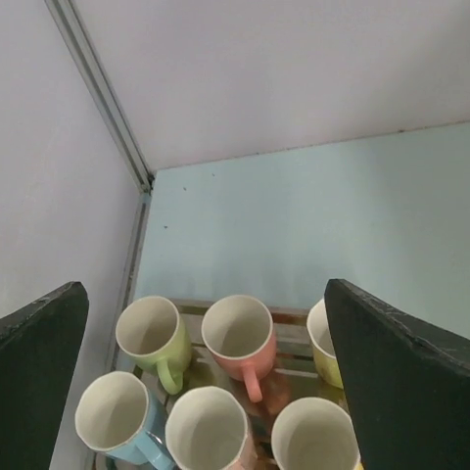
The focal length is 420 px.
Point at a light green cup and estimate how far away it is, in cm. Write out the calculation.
Pixel: (152, 335)
Edges: (126, 308), (188, 363)
Apparent size = √((188 − 126)² + (363 − 308)²) = 83 px
Real size ≈ 10.5 cm
Depth = focal length × real size / apparent size = 420 × 10.5 / 83 = 53.1 cm
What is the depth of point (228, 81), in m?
0.723
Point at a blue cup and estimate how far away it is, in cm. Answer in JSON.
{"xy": [120, 413], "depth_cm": 47.9}
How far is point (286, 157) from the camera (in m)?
0.790
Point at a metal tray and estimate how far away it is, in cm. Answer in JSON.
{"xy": [293, 382], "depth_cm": 52.6}
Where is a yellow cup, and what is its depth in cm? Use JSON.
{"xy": [316, 318], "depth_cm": 45.8}
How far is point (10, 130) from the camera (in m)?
0.510
